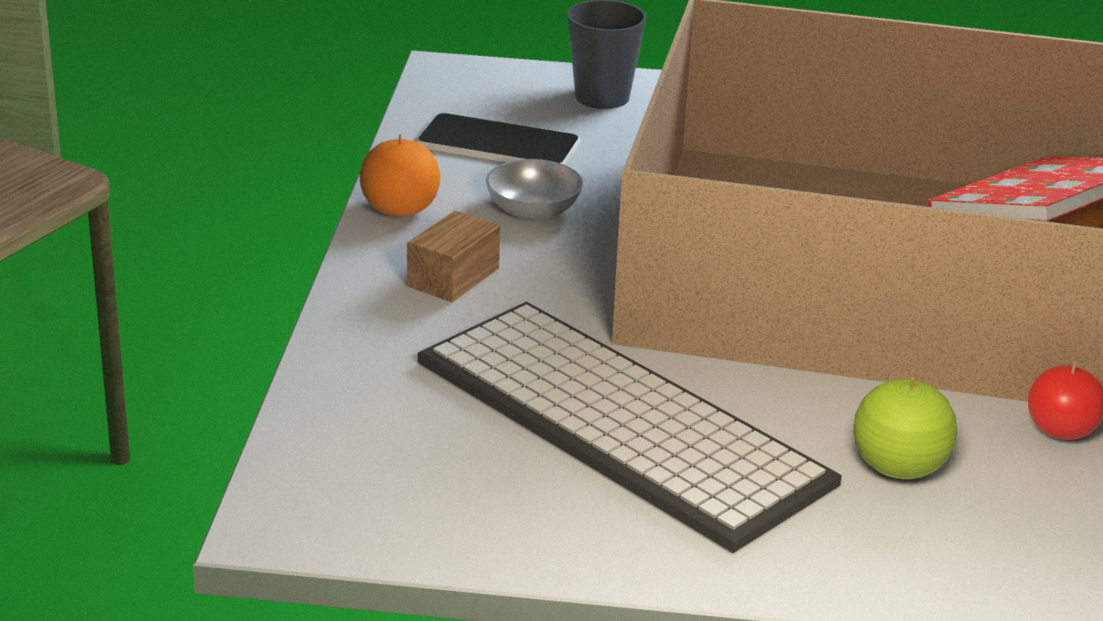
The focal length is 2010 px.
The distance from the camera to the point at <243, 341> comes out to 3.2m.
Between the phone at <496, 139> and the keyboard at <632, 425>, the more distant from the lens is the phone.
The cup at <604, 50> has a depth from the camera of 2.1m.
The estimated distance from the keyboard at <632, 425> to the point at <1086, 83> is 0.7m.
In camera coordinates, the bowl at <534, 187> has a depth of 2.0m.
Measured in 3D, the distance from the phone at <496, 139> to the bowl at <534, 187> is 0.1m.
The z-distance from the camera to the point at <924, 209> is 1.6m.
